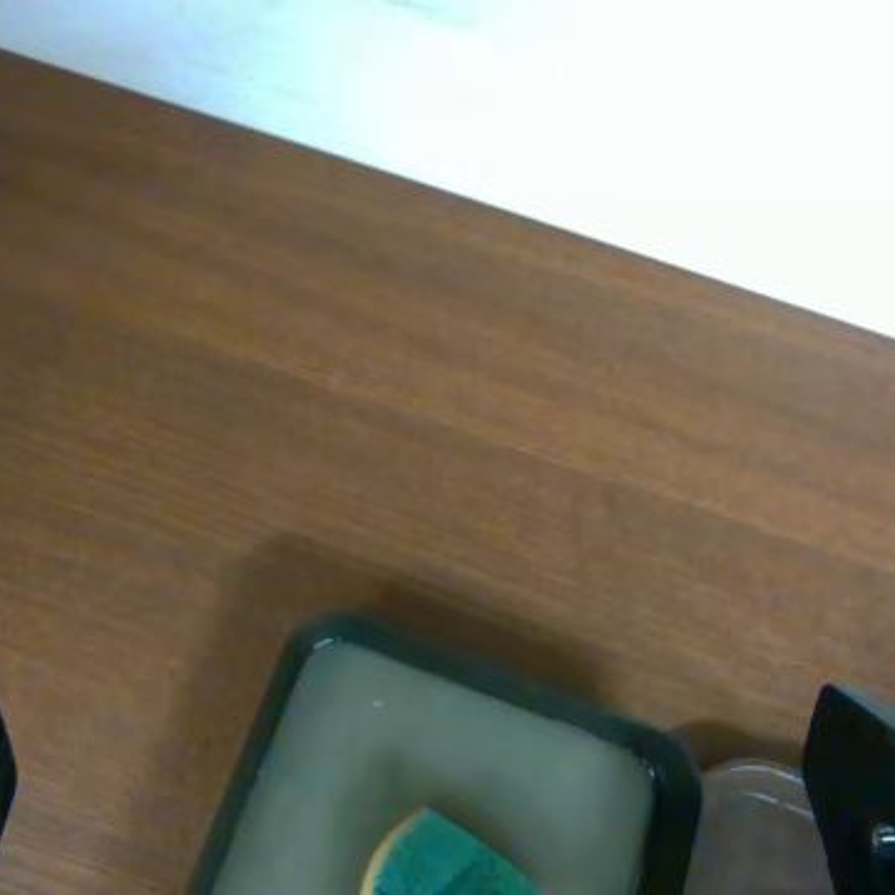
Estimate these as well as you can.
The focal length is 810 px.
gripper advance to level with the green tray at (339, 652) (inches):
9
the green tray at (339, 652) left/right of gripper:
left
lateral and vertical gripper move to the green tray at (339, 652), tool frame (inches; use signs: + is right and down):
(-1, 7)
